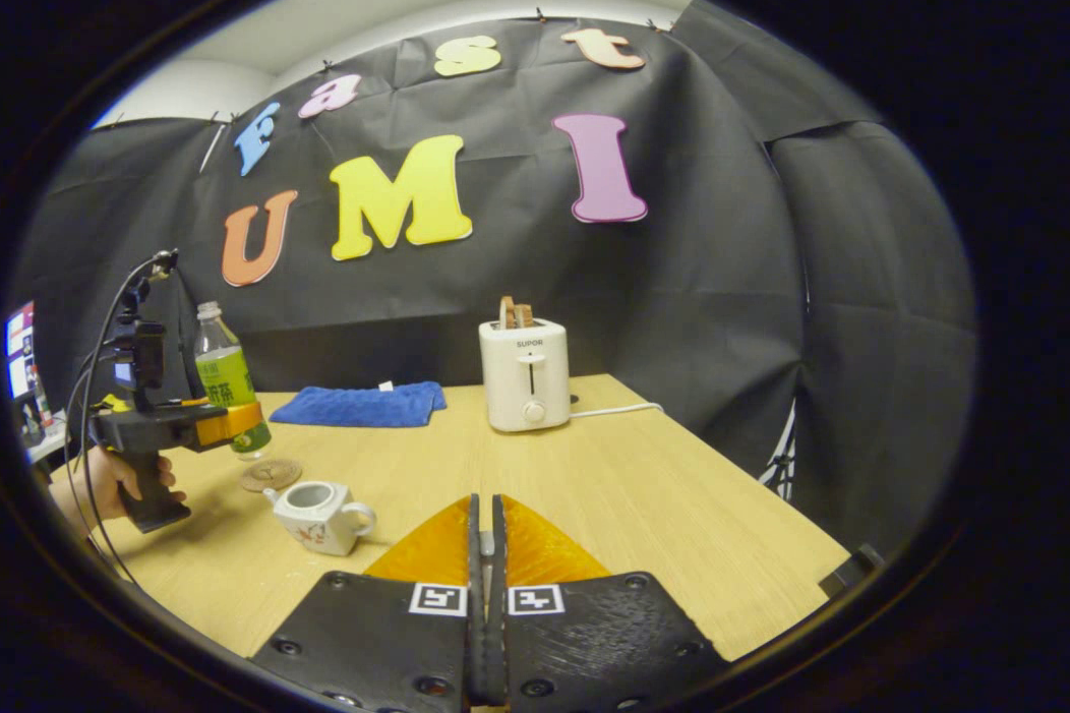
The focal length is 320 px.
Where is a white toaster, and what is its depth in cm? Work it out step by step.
Location: (526, 377)
Opposite edges: (483, 377), (568, 372)
Span in the image = sqrt((568 - 483)^2 + (377 - 372)^2) = 85 px
Actual span ≈ 12.0 cm
Distance from the camera = focal length * actual span / span in the image = 320 * 12.0 / 85 = 45.2 cm
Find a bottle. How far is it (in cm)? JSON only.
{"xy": [228, 382], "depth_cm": 24.9}
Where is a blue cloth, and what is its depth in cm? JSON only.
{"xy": [360, 405], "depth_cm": 59.0}
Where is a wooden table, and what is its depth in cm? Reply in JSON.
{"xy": [649, 509], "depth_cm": 24.5}
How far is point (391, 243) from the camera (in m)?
0.670
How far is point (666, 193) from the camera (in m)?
0.523
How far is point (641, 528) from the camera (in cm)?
22.0
